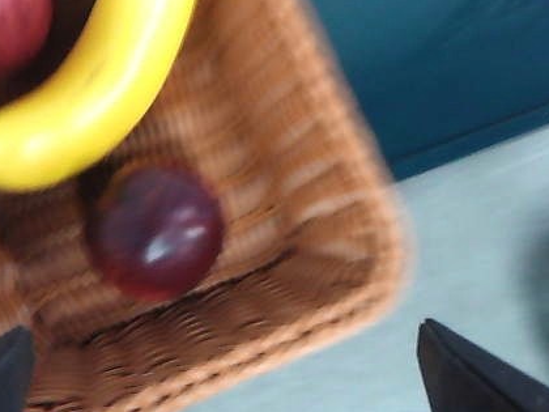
distance camera the banana near (94, 64)
Round it.

roughly 0.25 meters

Compare the depth of the plum near (154, 233) and the basket near (323, 182). Which is farther?

the basket

Is pixel (272, 165) in excess of 0.71 meters from the lens? (yes/no)

no

What's the distance to pixel (524, 200) from the camera position? Round it.

roughly 0.34 meters

Checking: how far is pixel (339, 149) from my camera right now? Round it.

roughly 0.26 meters

Estimate how far from the lens pixel (267, 353) is. Round it.

roughly 0.23 meters

The plum near (154, 233) is how far from the basket near (323, 182)? Round it.

roughly 0.09 meters

Tell me the distance from the camera to pixel (46, 54). Round it.

roughly 0.28 meters

